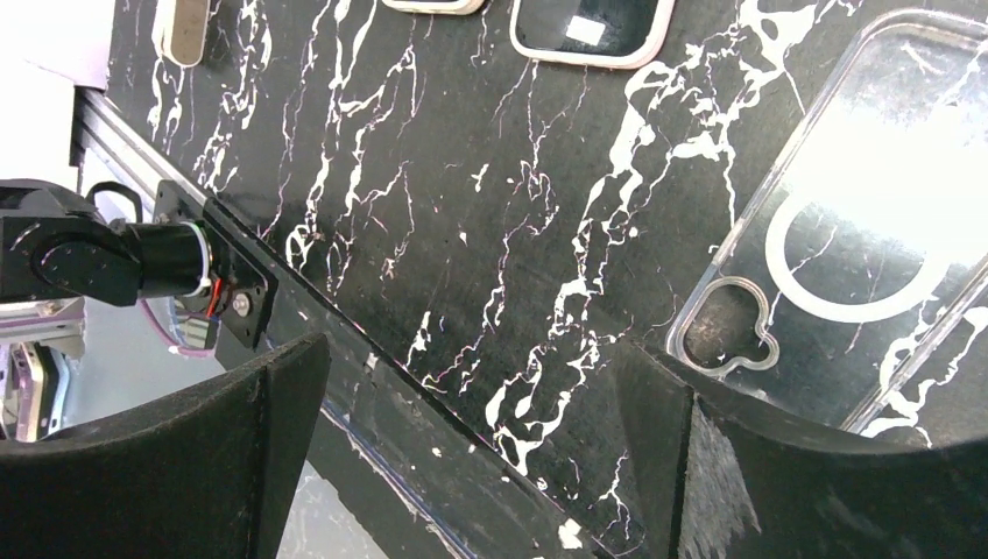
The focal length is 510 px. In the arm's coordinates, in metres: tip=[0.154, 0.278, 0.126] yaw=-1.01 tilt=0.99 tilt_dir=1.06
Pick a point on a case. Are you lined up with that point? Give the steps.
Case: pixel (852, 250)
Going straight down, the gripper lands at: (614, 310)
Gap right in the image ≈ 0.092 m
Gap up in the image ≈ 0.027 m
Image right, in the arm's axes = (cos(yaw), sin(yaw)) = (cos(-1.01), sin(-1.01)) = (0.532, -0.847)
Image up, in the arm's axes = (-sin(yaw), cos(yaw)) = (0.847, 0.532)
Move = gap right · image right + gap up · image up = 0.092 · (0.532, -0.847) + 0.027 · (0.847, 0.532) = (0.072, -0.064) m
New position = tip + move = (0.154, 0.278) + (0.072, -0.064) = (0.226, 0.214) m
Distance to move = √(0.072² + (-0.064)²) = 0.096 m
Lined up (within 0.02 m)? 0.096 ≥ 0.02, so no
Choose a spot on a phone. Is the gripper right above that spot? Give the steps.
Phone: pixel (605, 34)
Going straight down, the gripper lands at: (614, 310)
Gap right in the image ≈ 0.002 m
Gap up in the image ≈ 0.123 m
Image right, in the arm's axes = (cos(yaw), sin(yaw)) = (cos(-1.01), sin(-1.01)) = (0.532, -0.847)
Image up, in the arm's axes = (-sin(yaw), cos(yaw)) = (0.847, 0.532)
Move = gap right · image right + gap up · image up = 0.002 · (0.532, -0.847) + 0.123 · (0.847, 0.532) = (0.105, 0.064) m
New position = tip + move = (0.154, 0.278) + (0.105, 0.064) = (0.259, 0.342) m
Distance to move = √(0.105² + 0.064²) = 0.123 m
Lined up (within 0.02 m)? 0.123 ≥ 0.02, so no
